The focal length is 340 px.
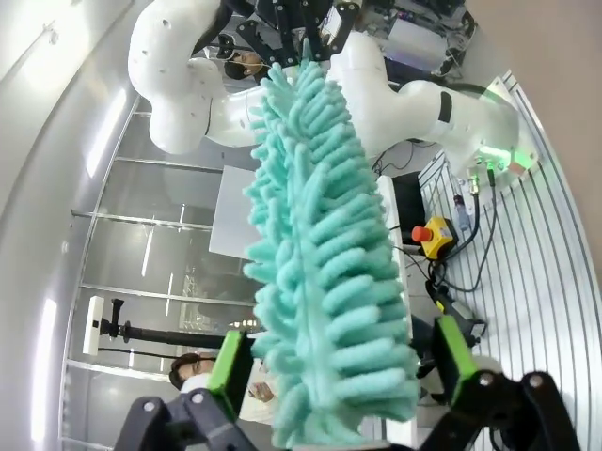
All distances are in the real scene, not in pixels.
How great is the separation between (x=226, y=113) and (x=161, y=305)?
223.2 cm

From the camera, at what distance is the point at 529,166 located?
0.429m

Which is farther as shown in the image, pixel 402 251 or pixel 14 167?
pixel 14 167

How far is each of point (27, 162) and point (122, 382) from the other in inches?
64.52

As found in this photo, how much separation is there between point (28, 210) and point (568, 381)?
102.70 inches

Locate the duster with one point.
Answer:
(329,281)

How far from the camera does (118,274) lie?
2453 millimetres

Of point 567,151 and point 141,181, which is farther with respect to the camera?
point 141,181

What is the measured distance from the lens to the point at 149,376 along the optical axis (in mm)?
2112

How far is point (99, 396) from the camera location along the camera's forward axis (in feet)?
6.400

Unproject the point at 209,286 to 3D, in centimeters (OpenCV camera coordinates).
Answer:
(-66.3, 40.8, 261.0)

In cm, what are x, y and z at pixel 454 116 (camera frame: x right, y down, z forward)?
(24.0, -17.5, 45.1)

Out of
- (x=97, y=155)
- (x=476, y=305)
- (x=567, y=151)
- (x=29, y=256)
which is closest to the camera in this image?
(x=567, y=151)

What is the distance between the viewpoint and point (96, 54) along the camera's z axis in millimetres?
2169

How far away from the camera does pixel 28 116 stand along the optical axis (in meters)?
1.589

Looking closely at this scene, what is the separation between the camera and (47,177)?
1.952 m

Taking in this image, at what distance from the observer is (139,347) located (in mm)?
2178

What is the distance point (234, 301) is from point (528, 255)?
7.836ft
